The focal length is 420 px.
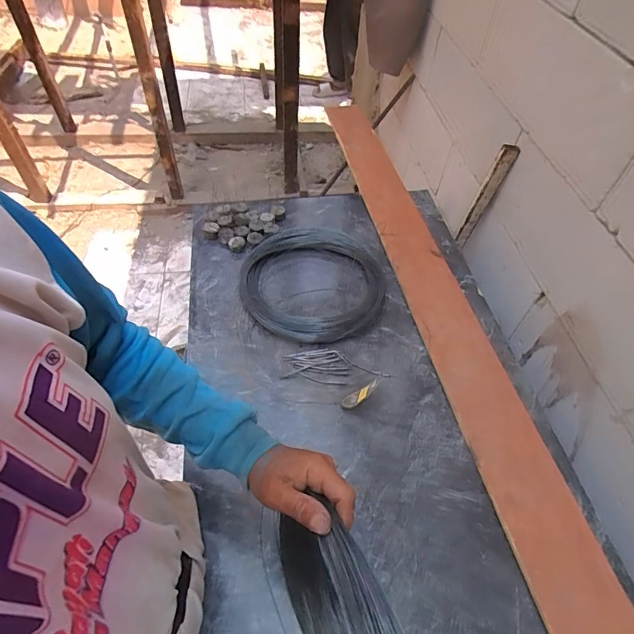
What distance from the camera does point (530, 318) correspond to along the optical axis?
3.106ft

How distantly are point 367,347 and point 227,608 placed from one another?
462 mm

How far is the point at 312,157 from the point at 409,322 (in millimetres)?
1876

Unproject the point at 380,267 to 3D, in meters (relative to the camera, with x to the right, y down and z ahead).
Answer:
(0.137, -0.107, 0.914)

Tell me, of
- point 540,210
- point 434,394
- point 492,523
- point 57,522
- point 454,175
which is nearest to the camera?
point 57,522

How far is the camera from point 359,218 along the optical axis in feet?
3.382

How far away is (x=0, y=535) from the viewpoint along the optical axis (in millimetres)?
212

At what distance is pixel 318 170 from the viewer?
2.449 m

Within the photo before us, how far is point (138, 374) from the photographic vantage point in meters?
0.440

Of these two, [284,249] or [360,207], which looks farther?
[360,207]

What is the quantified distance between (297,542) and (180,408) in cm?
27.8

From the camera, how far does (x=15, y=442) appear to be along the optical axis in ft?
0.725

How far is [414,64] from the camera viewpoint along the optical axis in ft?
4.695

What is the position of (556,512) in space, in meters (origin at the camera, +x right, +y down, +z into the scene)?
(0.350, 0.286, 0.622)

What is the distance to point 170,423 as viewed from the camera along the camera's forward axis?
17.30 inches

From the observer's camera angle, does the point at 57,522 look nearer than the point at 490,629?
Yes

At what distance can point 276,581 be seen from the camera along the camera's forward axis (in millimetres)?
558

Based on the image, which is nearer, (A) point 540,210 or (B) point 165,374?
(B) point 165,374

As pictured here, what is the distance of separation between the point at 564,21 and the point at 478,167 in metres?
0.360

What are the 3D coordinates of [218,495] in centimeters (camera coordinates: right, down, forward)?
(-14.5, 26.4, 62.8)

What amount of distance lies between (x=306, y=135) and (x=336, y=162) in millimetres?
232

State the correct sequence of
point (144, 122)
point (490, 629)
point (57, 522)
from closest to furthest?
point (57, 522), point (490, 629), point (144, 122)

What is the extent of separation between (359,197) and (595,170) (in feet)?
1.634
